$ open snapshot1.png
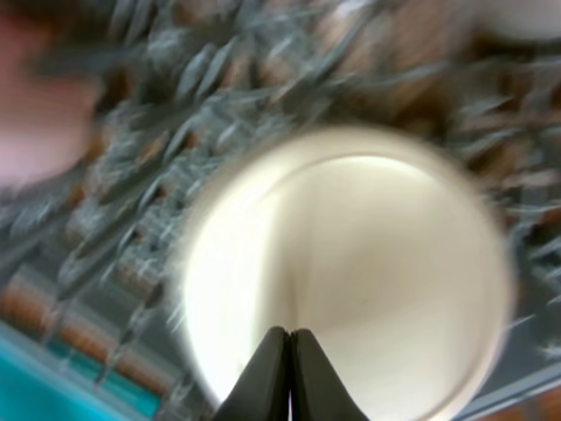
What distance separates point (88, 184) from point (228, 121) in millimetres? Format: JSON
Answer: {"value_mm": 135}
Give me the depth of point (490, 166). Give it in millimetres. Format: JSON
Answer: {"value_mm": 214}
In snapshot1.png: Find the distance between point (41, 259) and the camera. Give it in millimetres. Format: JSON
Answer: {"value_mm": 333}
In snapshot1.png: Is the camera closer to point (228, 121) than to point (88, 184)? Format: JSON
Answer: {"value": true}
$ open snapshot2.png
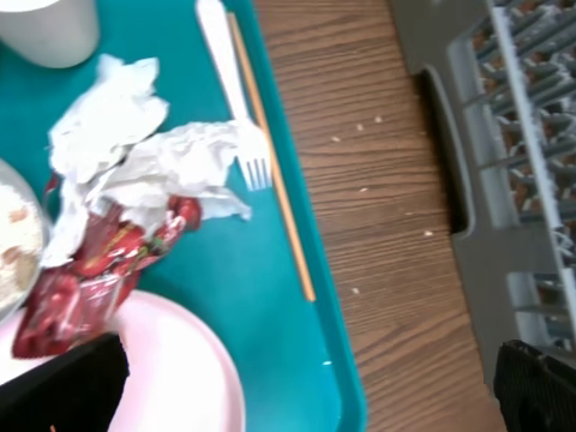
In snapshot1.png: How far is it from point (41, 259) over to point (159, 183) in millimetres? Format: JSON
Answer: {"value_mm": 146}
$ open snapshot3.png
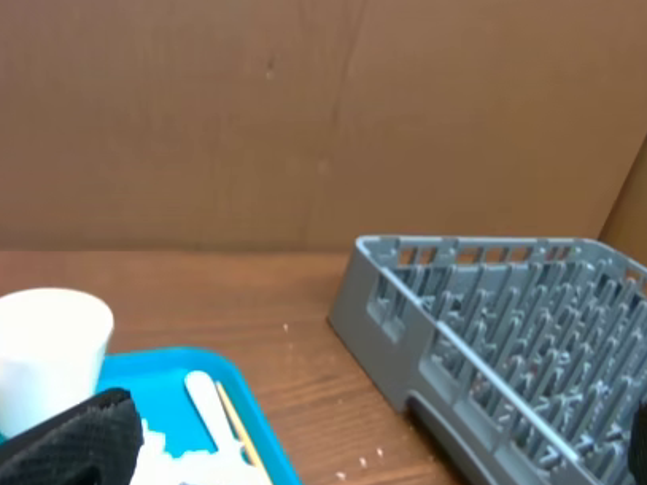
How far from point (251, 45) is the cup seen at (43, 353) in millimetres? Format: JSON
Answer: {"value_mm": 390}
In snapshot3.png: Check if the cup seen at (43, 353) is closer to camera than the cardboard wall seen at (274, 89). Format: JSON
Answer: {"value": true}
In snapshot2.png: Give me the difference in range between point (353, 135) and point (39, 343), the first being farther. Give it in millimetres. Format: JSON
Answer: {"value_mm": 124}
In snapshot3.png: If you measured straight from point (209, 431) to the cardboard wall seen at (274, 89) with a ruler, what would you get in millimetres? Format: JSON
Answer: {"value_mm": 386}
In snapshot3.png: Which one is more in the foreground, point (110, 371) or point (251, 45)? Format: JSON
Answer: {"value": "point (110, 371)"}
